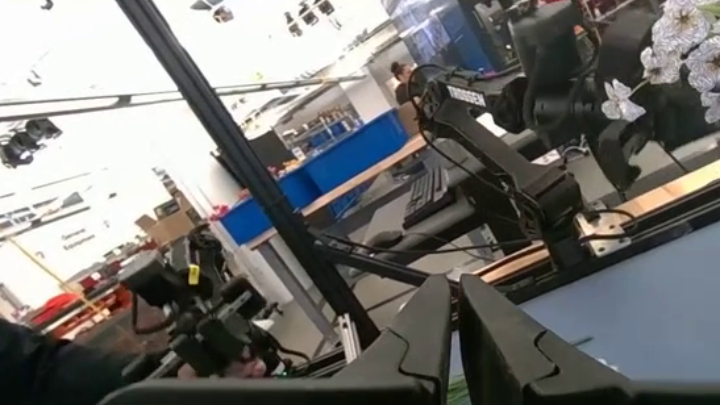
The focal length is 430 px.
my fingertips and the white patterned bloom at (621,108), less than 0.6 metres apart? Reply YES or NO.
YES

